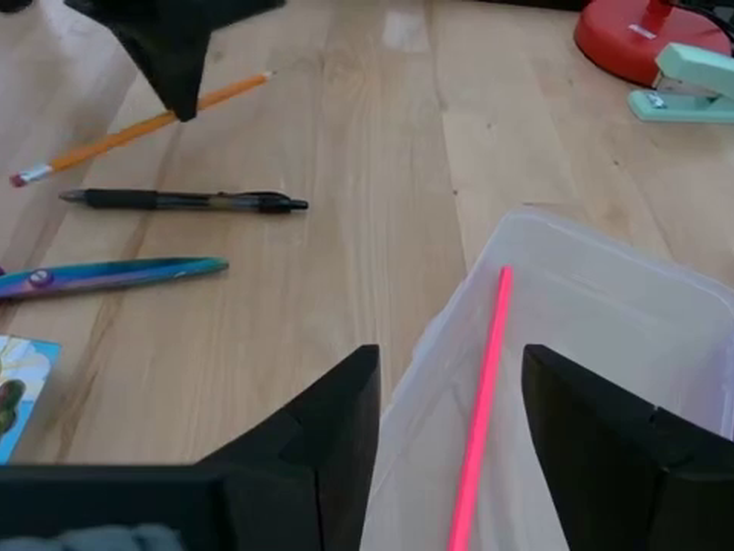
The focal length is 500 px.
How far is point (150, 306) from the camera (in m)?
0.254
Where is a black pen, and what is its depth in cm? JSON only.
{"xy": [136, 199], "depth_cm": 29.0}
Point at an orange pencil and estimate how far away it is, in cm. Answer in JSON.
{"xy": [147, 127], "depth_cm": 32.1}
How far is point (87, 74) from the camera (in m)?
0.368
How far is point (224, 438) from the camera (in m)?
0.219
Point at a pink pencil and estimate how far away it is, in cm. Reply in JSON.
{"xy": [490, 360], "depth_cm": 25.5}
